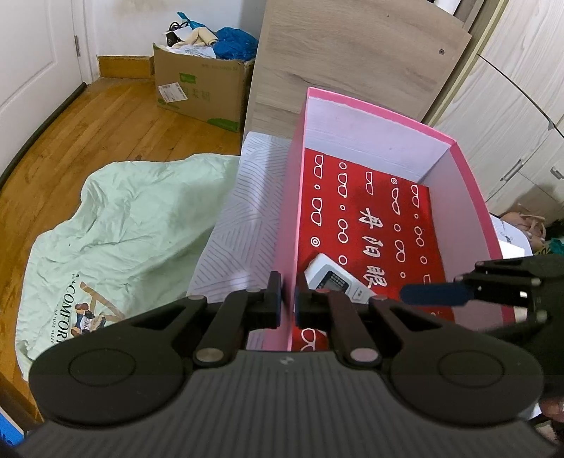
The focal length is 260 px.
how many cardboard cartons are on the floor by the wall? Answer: just one
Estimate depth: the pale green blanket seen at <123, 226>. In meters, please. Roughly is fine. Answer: Roughly 0.55 meters.
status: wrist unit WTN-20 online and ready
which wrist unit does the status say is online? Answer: the status says wrist unit WTN-20 is online.
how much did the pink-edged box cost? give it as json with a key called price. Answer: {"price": "can't tell from the photo"}
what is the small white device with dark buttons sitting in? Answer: it's sitting in the box with the pink edges.
